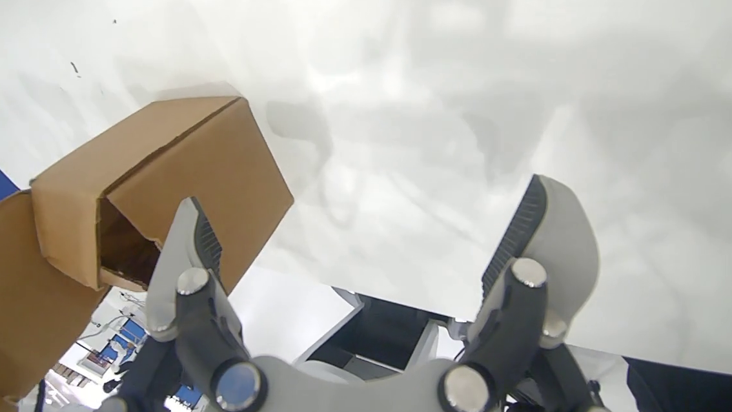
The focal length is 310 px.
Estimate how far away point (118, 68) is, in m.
0.179
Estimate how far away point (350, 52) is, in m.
0.121
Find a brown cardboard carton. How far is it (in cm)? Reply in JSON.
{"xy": [168, 158], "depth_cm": 12.6}
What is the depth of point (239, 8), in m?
0.125
